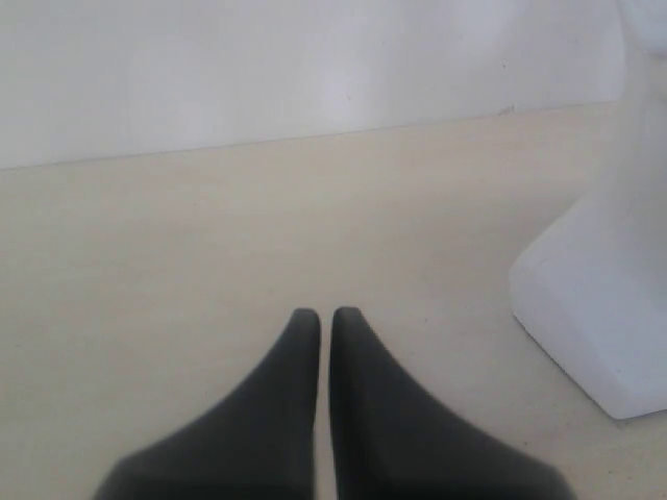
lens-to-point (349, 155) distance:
22 inches
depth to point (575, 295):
10 inches
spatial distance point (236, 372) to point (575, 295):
7 inches
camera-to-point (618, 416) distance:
10 inches
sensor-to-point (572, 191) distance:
18 inches
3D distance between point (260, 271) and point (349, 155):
9 inches
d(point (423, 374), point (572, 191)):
10 inches
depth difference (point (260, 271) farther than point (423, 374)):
4 inches
